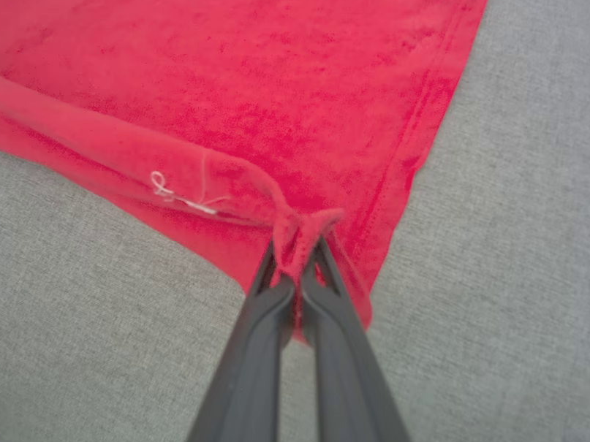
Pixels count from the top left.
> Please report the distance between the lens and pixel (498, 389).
6.5 inches
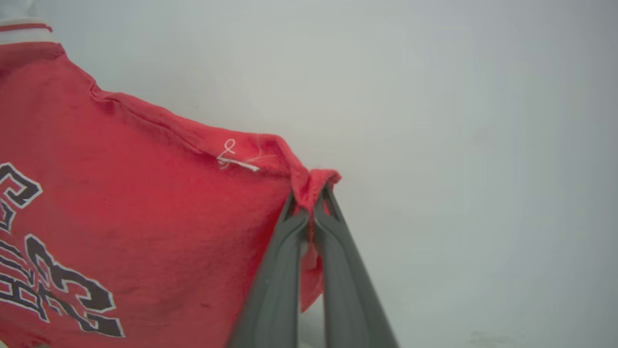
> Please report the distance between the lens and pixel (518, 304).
15.6 inches
